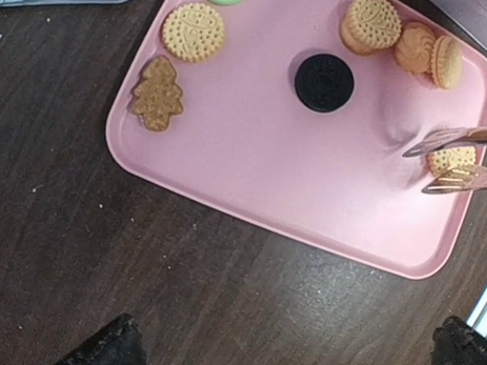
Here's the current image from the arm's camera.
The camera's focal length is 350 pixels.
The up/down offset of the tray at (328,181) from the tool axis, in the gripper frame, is 4.5 centimeters down.
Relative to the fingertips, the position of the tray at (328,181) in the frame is higher.
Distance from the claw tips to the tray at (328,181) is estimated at 19.1 centimeters.
